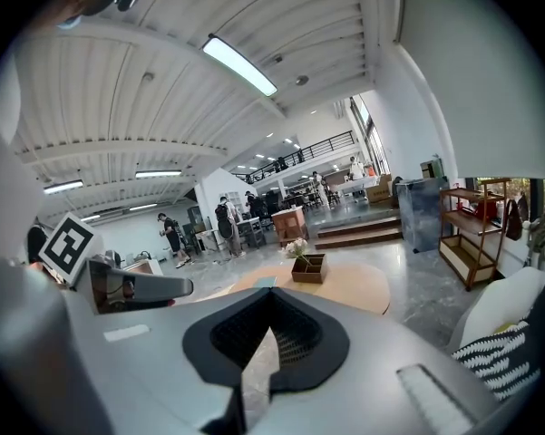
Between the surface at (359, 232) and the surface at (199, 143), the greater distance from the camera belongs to the surface at (199, 143).
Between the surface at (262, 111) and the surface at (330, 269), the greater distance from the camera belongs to the surface at (262, 111).
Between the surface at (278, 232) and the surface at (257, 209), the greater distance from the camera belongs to the surface at (257, 209).
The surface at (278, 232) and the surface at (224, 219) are 1.33 m apart.
